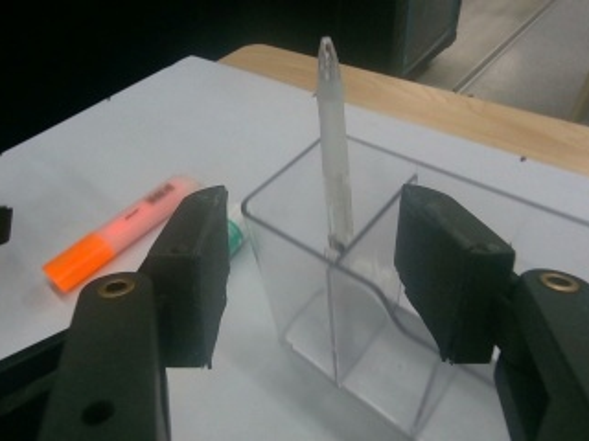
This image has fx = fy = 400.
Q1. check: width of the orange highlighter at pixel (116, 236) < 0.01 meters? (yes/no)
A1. No

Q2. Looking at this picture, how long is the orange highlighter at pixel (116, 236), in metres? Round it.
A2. It measures roughly 0.12 meters.

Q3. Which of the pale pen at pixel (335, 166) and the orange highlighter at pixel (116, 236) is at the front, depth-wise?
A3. The pale pen is in front.

